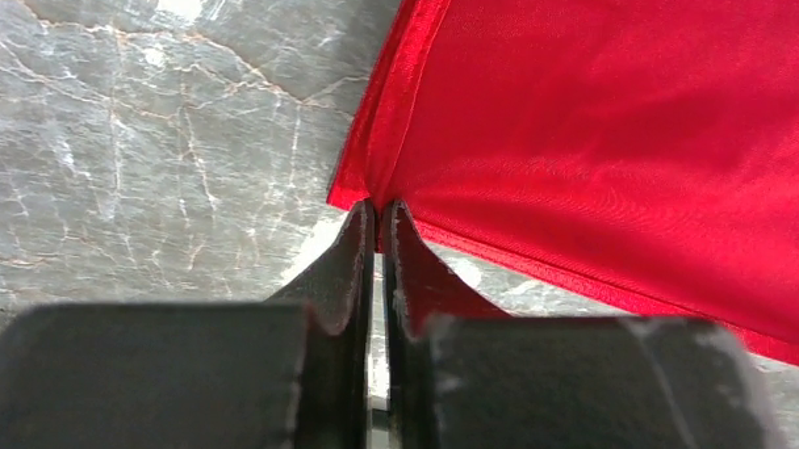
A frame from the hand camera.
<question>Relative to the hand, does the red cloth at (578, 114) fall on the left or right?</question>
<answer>Right, I think.</answer>
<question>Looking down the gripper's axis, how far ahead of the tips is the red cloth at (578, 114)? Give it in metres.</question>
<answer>Approximately 0.027 m.</answer>
